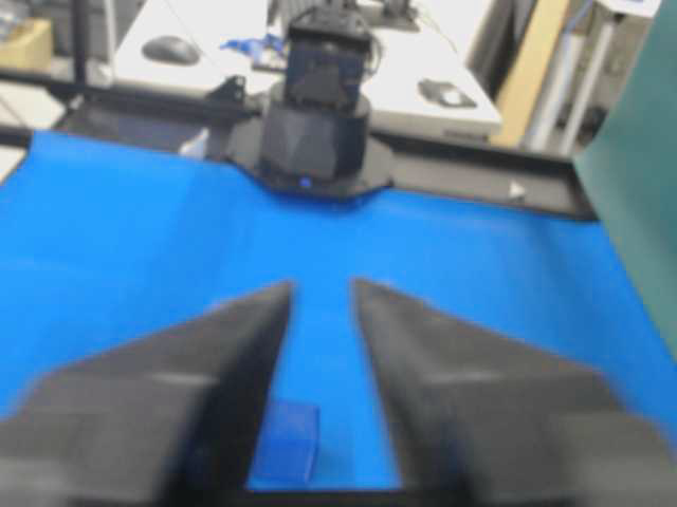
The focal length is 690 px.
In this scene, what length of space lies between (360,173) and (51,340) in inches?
15.76

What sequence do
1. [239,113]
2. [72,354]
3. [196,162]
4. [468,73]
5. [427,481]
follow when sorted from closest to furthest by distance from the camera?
[427,481], [72,354], [196,162], [239,113], [468,73]

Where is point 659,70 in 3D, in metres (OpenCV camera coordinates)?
(0.375, -0.222, 0.791)

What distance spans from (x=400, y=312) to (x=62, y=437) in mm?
66

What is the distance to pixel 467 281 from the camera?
2.255 feet

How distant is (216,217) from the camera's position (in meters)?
0.70

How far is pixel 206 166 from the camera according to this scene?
0.79 meters

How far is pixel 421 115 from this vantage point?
1.14 meters

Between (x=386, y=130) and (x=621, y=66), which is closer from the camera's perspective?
(x=386, y=130)

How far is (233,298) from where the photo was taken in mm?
605

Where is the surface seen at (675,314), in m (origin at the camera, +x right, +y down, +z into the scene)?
(0.322, 0.049, 0.647)

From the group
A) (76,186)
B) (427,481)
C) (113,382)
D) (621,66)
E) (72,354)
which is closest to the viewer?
(113,382)

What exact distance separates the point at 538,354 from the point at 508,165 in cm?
85.6

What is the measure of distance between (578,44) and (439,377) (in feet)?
9.12

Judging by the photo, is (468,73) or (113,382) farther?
(468,73)

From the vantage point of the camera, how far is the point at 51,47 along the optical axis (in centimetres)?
298.0

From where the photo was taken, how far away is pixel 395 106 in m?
1.15

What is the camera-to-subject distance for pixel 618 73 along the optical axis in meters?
3.12

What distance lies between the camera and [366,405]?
0.53m

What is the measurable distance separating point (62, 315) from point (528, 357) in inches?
19.94

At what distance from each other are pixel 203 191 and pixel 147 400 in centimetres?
67.3

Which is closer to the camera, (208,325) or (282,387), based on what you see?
(208,325)

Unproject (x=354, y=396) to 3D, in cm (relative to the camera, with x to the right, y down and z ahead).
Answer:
(1.6, 10.5, 53.6)
